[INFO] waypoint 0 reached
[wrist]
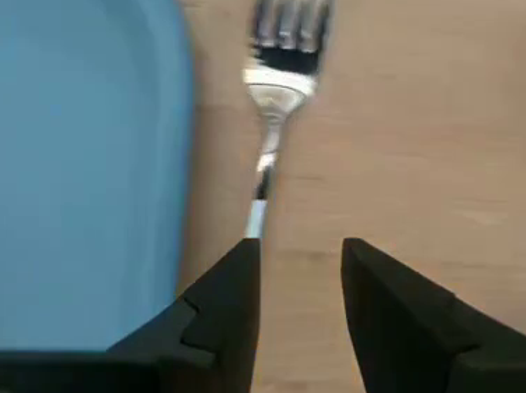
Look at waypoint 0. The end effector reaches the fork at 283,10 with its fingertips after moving 0.1 in left, 2.2 in up and 2.7 in forward.
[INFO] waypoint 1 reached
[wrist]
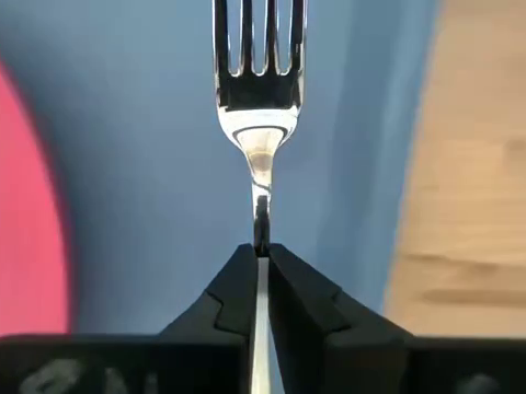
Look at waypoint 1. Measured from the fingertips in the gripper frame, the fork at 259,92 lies 0.1 in left, 1.9 in up and 0.4 in forward.
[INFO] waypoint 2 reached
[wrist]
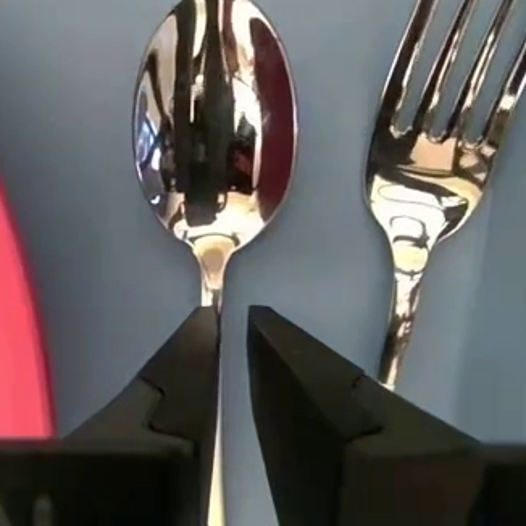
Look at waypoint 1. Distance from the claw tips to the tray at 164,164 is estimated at 2.3 in.
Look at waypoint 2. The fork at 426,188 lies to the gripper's right.
